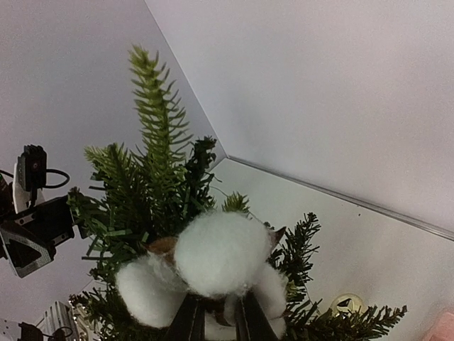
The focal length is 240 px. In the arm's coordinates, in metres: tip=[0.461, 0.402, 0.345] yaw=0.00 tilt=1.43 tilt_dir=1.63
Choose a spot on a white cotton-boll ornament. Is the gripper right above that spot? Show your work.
White cotton-boll ornament: at (152, 290)
Going straight down, the gripper lands at: (220, 295)
Gap right in the picture: about -0.023 m
Gap up in the picture: about -0.002 m
Picture right, in the arm's axes = (cos(yaw), sin(yaw)) = (cos(0.00), sin(0.00)) = (1.000, 0.000)
Picture up, in the arm's axes = (-sin(yaw), cos(yaw)) = (0.000, 1.000)
Move = gap right * picture right + gap up * picture up = -0.023 * (1.000, 0.000) + (-0.002) * (0.000, 1.000) = (-0.023, -0.002) m
Target = tip + move = (0.461, 0.402) + (-0.023, -0.002) = (0.438, 0.400) m
Distance to move = sqrt((-0.023)^2 + (-0.002)^2) = 0.023 m
Lined up (within 0.02 m)? 0.023 >= 0.02, so no
